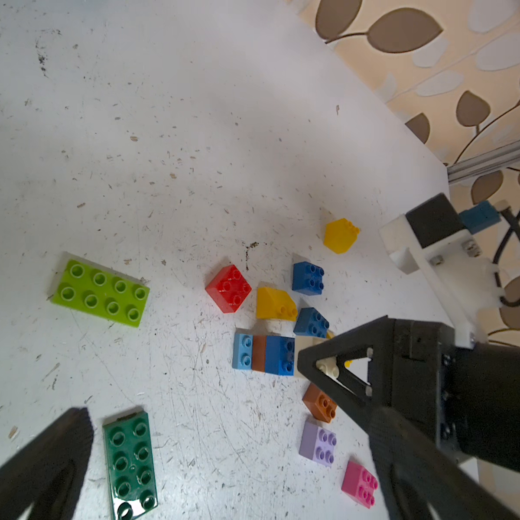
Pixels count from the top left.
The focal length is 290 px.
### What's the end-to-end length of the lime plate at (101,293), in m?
Lengthwise, the lime plate at (101,293) comes in at around 0.063 meters.

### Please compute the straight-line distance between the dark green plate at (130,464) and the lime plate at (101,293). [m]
From the dark green plate at (130,464) to the lime plate at (101,293) it is 0.118 meters.

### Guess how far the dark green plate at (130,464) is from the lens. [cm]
In camera coordinates, the dark green plate at (130,464) has a depth of 21.0 centimeters.

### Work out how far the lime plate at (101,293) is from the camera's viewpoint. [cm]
In camera coordinates, the lime plate at (101,293) has a depth of 21.7 centimeters.

